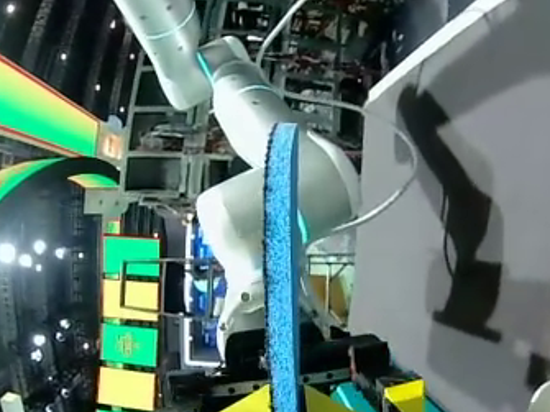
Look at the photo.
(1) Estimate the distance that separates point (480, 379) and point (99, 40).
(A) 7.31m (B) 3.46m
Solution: A
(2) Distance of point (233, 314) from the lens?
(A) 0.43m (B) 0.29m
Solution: B
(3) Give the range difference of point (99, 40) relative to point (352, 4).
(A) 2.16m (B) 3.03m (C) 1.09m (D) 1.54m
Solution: B
